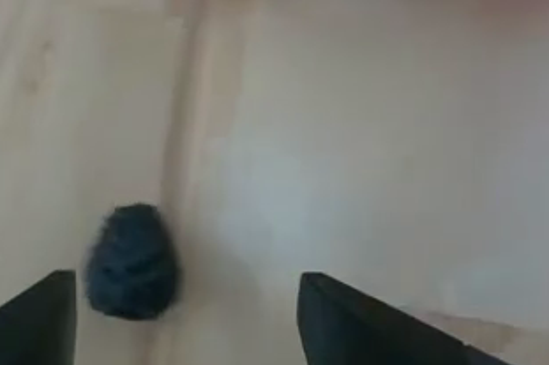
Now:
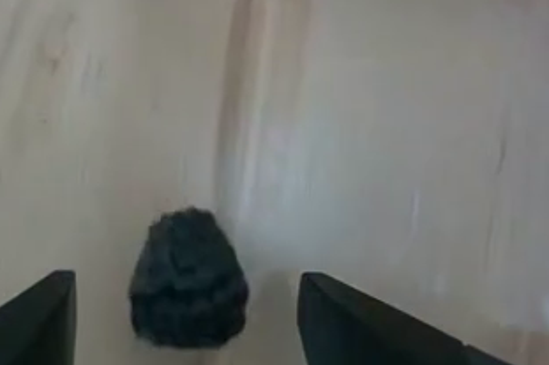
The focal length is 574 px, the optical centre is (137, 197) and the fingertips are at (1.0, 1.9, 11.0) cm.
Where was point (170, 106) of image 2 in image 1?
[127, 120]
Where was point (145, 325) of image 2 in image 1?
[97, 299]
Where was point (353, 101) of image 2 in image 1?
[282, 116]
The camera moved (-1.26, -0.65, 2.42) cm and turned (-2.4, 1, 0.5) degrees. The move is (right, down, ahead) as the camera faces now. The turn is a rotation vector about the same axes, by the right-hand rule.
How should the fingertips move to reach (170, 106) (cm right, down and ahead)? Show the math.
Match in image 1: (127, 120)
Lens distortion: small
With the camera's turn undone = (127, 120) rotated by (2.4, -1, -0.5) degrees = (116, 95)
Disparity in x = 116 − 170 = -54 px
Pixels from centre = 116 − 137 = -21 px
Depth = (focal length × move right − pixels from centre × move ahead) / disparity = (574 × (-1.26) − (-21) × 2.42) / (-54) = (-723.24 − (-50.82)) / (-54) = -672.42 / (-54) = 12.5 cm
Right of the camera = (x − centre x) × depth / focal length = (170 − 137) × 12.5 / 574 = 0.7 cm
Down from the camera = (y − centre y) × depth / focal length = (106 − 197) × 12.5 / 574 = -2.0 cm
Offset = (right, down, depth) − fingertips = (0.7, -2.0, 12.5) − (1.0, 1.9, 11.0) = (-0.3, -3.9, 1.5) cm
Between the fingers? no
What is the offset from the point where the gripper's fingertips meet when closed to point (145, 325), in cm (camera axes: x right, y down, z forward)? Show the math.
Match in image 1: (97, 299)
Lens distortion: small
With the camera's turn undone = (97, 299) rotated by (2.4, -1, -0.5) degrees = (88, 275)
Disparity in x = 88 − 145 = -57 px
Pixels from centre = 88 − 137 = -49 px
Depth = (focal length × move right − pixels from centre × move ahead) / disparity = (574 × (-1.26) − (-49) × 2.42) / (-57) = (-723.24 − (-118.58)) / (-57) = -604.66 / (-57) = 10.6 cm
Right of the camera = (x − centre x) × depth / focal length = (145 − 137) × 10.6 / 574 = 0.1 cm
Down from the camera = (y − centre y) × depth / focal length = (325 − 197) × 10.6 / 574 = 2.4 cm
Offset = (right, down, depth) − fingertips = (0.1, 2.4, 10.6) − (1.0, 1.9, 11.0) = (-0.9, 0.5, -0.4) cm
Between the fingers? yes
